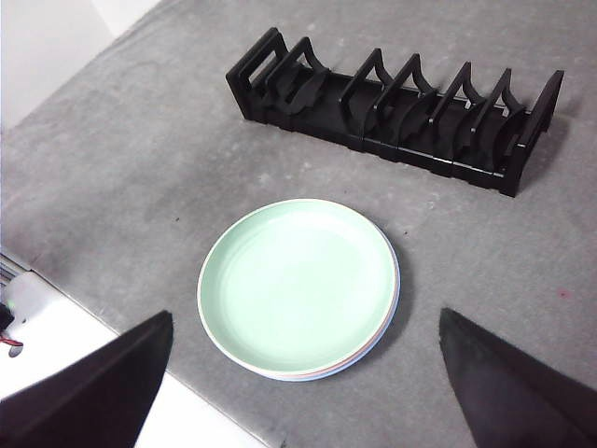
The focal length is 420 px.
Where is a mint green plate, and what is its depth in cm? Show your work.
Location: (297, 288)
Opposite edges: (217, 346), (376, 228)
Size in the image = √((376 - 217)² + (346 - 228)²) = 198 px
Physical size ≈ 20.3 cm
Depth = focal length · physical size / size in the image = 420 · 20.3 / 198 = 43.1 cm
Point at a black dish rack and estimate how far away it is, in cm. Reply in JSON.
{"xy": [478, 140], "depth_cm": 44.5}
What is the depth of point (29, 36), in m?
1.339
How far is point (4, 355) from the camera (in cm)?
50.2
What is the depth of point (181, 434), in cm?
40.2
